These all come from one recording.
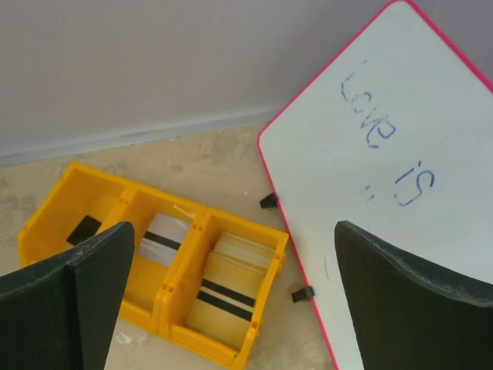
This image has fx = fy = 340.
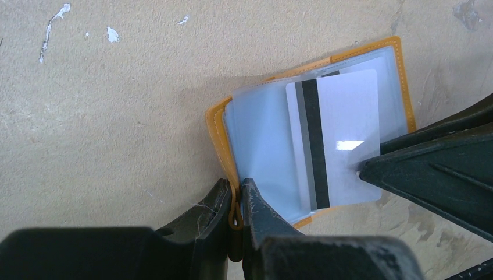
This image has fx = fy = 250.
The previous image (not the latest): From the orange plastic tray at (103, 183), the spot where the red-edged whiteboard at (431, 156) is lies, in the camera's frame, 42 cm right, 2 cm up and 18 cm back.
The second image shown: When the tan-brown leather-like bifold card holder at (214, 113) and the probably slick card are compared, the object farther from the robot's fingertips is the probably slick card.
